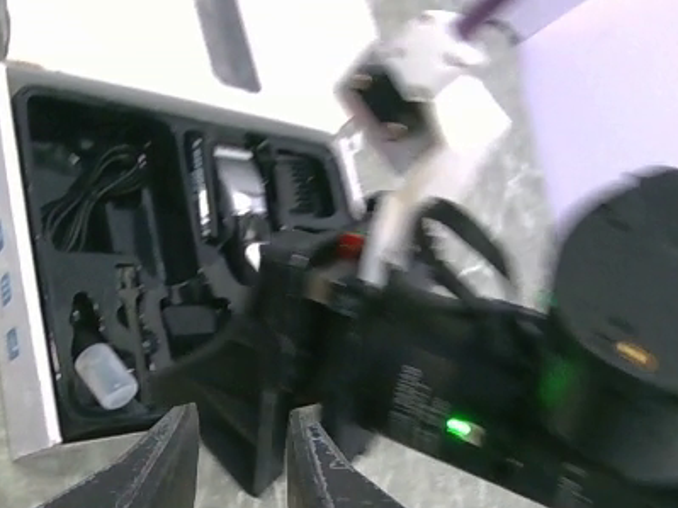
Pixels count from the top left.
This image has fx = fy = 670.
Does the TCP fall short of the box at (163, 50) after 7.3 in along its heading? Yes.
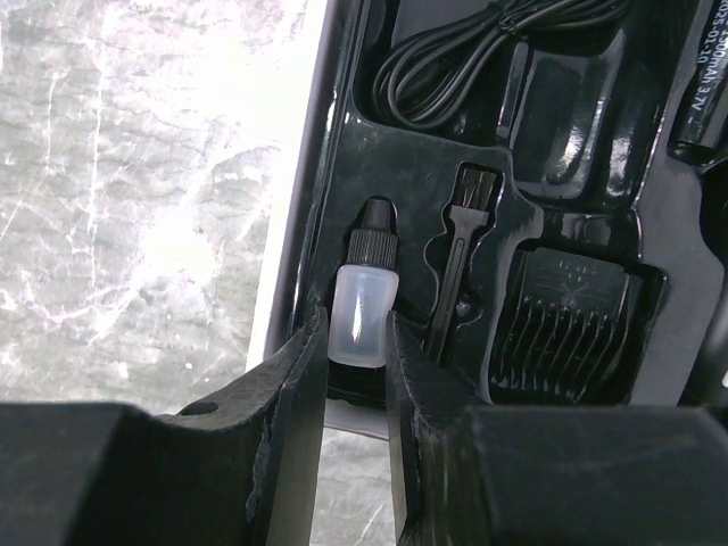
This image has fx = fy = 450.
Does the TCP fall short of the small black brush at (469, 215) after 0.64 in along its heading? Yes.
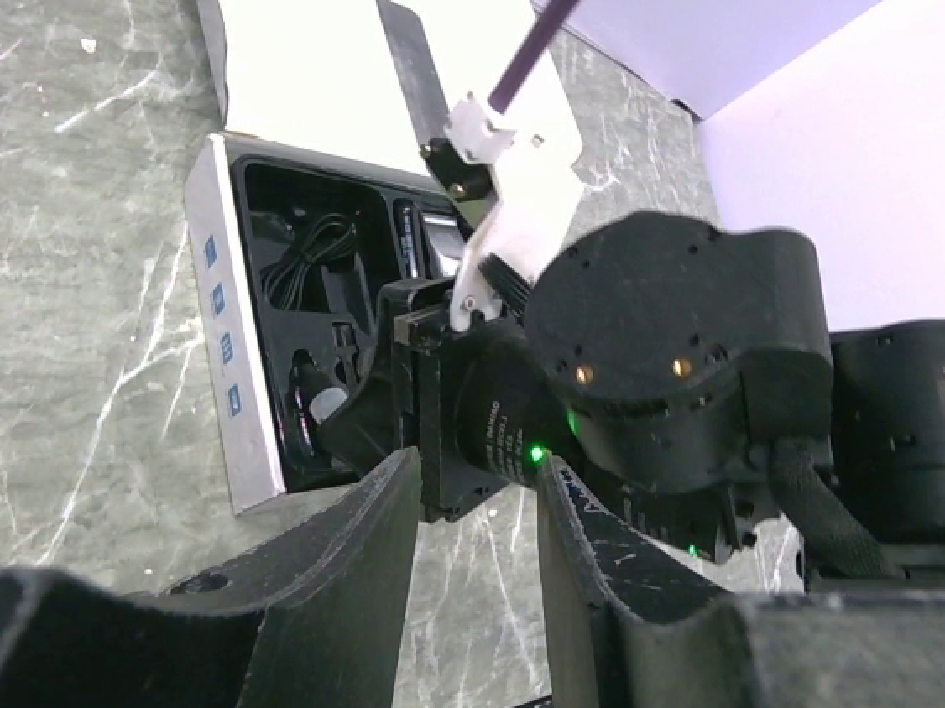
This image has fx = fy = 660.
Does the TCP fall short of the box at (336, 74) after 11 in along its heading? Yes.
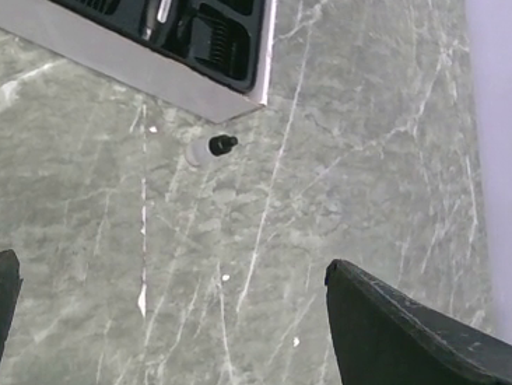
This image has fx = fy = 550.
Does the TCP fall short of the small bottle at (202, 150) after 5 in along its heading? Yes.
